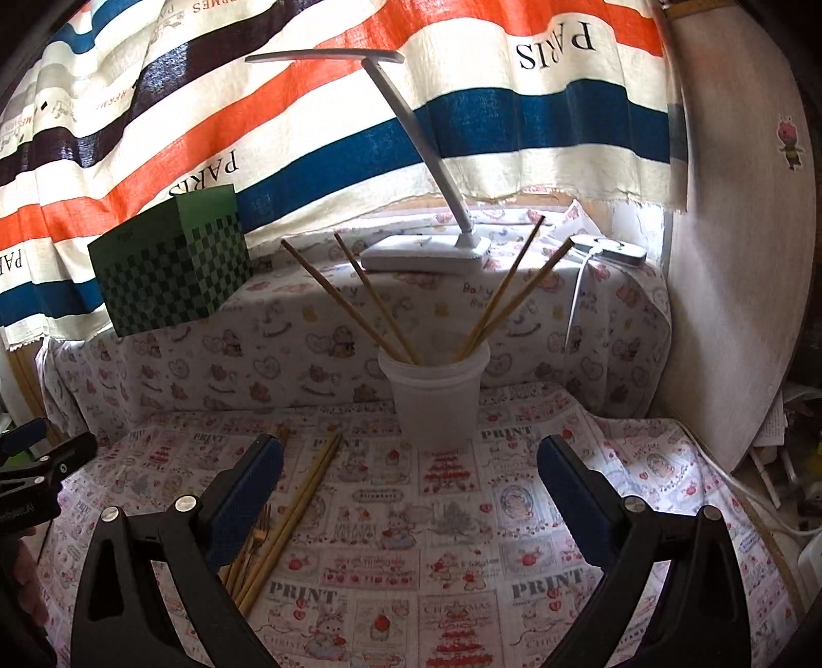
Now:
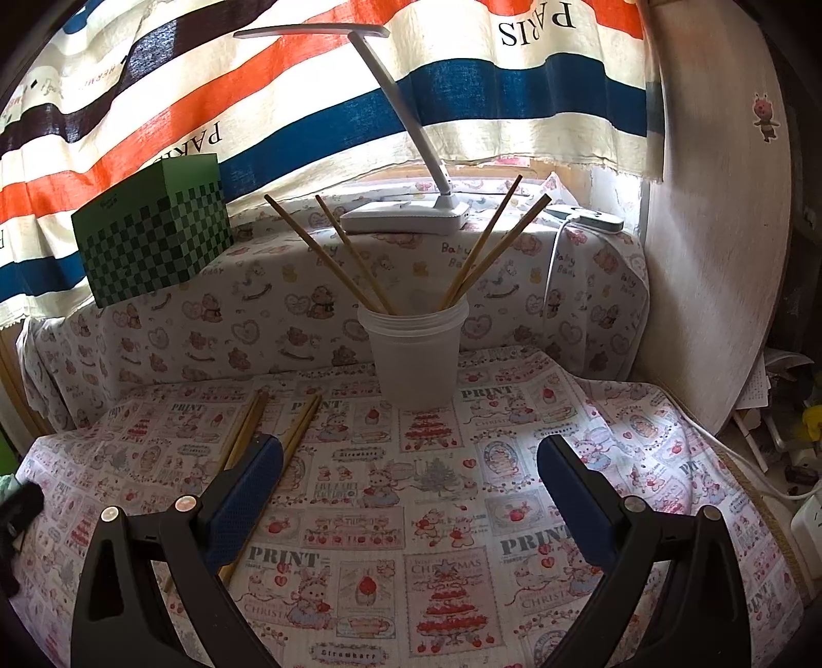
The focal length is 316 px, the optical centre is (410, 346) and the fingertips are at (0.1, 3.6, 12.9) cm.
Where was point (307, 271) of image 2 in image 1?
[327, 312]
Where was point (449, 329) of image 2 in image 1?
[468, 378]
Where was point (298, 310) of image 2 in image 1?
[318, 349]
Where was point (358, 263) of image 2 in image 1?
[378, 305]
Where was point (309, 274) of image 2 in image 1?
[329, 314]
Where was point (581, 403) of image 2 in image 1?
[599, 445]
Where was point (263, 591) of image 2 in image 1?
[282, 623]
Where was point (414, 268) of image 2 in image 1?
[435, 309]
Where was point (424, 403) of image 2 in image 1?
[443, 444]
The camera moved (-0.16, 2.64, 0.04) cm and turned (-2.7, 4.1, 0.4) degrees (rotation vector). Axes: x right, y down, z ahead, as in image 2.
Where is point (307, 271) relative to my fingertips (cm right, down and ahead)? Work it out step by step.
In image 1: (327, 312)
Lens distortion: too large to triangulate
Depth: about 29.7 cm
Right of the camera: about -10.3 cm
Down from the camera: about -7.5 cm
Offset = (right, down, depth) - fingertips = (-10.3, -7.5, 29.7) - (0.1, 3.6, 12.9) = (-10.4, -11.1, 16.8) cm
Between the fingers? no
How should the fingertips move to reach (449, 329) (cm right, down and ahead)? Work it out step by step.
In image 1: (468, 378)
Lens distortion: small
Corrected for the turn = (468, 378) rotated by (2.7, -4.1, -0.4) degrees = (445, 362)
Disparity in y = 362 - 329 = 33 px
Pixels from centre = 362 - 346 = 16 px
Depth = (focal length * move down - pixels from centre * move ahead) / disparity = (316 * 2.64 - 16 * 0.04) / 33 = (834.24 - 0.64) / 33 = 833.6 / 33 = 25.3 cm
Right of the camera = (x - centre x) * depth / focal length = (449 - 410) * 25.3 / 316 = 3.1 cm
Down from the camera = (y - centre y) * depth / focal length = (329 - 346) * 25.3 / 316 = -1.4 cm
Offset = (right, down, depth) - fingertips = (3.1, -1.4, 25.3) - (0.1, 3.6, 12.9) = (3.0, -5.0, 12.4) cm
Between the fingers? no
